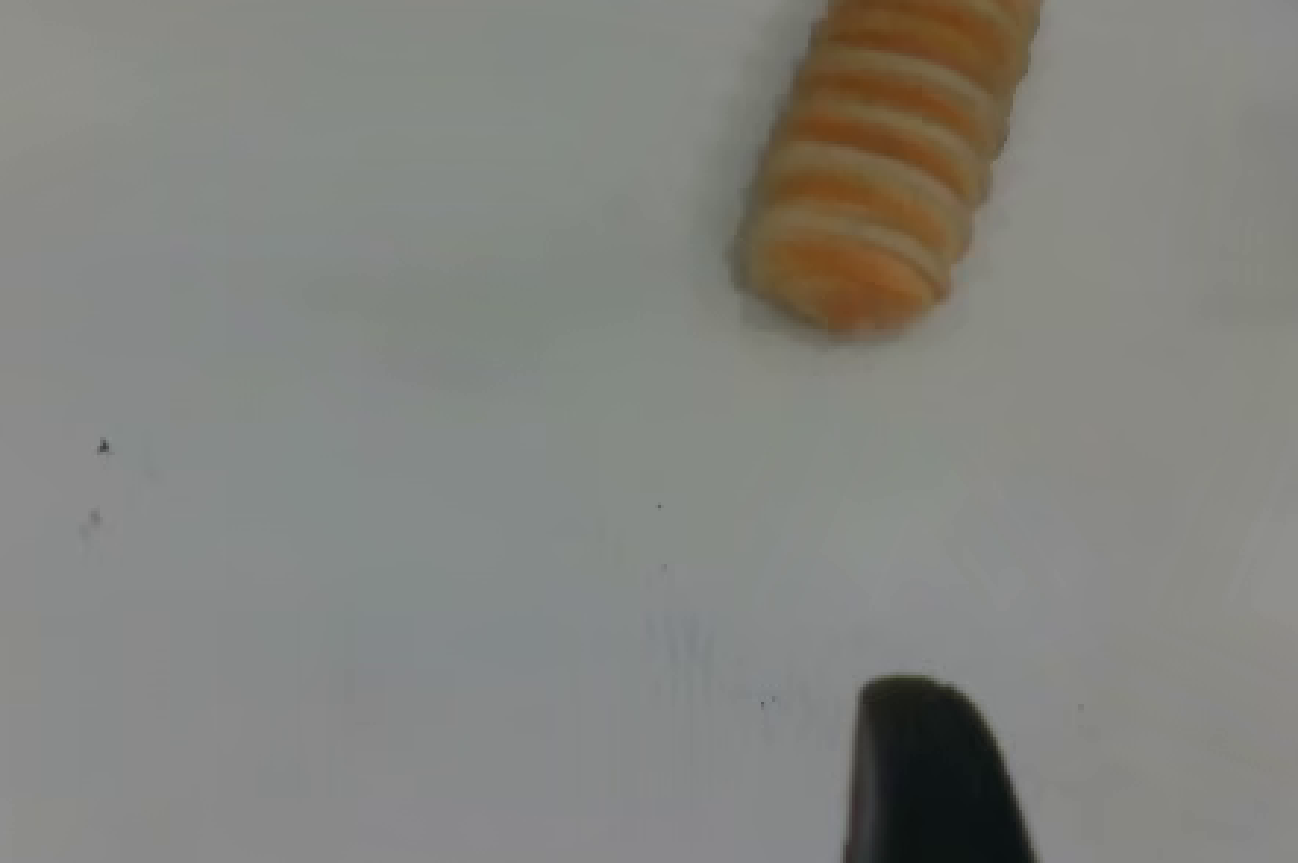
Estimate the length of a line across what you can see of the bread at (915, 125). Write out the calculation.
Actual size ≈ 6.3 cm
Edge pixels: (795, 77), (997, 158)
Size in the image = √((997 - 795)² + (158 - 77)²) = 218 px
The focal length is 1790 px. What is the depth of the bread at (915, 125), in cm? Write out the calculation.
Distance from the camera = focal length × actual size / size in the image = 1790 × 6.3 / 218 = 51.7 cm
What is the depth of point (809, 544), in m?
0.503
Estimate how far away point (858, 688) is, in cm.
48.8
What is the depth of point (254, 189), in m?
0.527
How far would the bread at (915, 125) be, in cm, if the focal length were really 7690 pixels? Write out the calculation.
Distance from the camera = focal length × actual size / size in the image = 7690 × 6.3 / 218 = 222.2 cm
